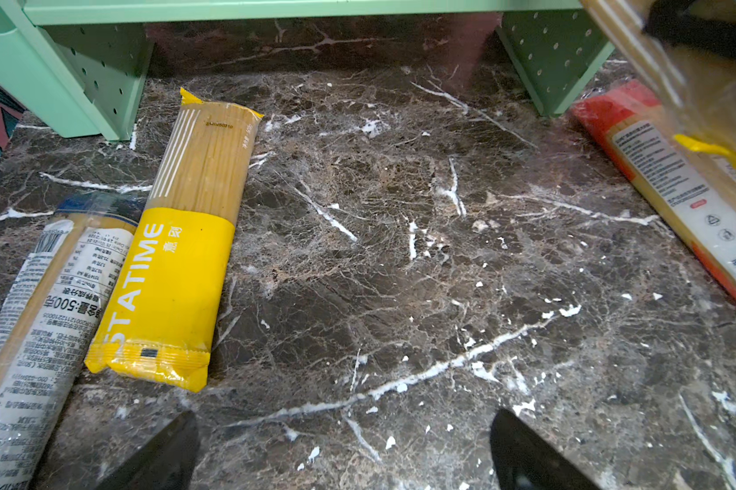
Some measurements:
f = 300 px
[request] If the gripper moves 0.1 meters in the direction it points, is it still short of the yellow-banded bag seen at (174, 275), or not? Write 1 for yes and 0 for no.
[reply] 1
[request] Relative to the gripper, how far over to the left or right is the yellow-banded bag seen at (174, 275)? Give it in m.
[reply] Left 0.128 meters.
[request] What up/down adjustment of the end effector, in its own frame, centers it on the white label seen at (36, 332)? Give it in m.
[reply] Down 0.051 meters.
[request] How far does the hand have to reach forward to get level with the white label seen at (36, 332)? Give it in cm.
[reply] 10.5 centimeters.
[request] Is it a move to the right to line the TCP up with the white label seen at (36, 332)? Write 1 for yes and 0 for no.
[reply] 0
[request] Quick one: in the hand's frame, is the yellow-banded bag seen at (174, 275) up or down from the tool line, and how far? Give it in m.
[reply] Down 0.029 meters.
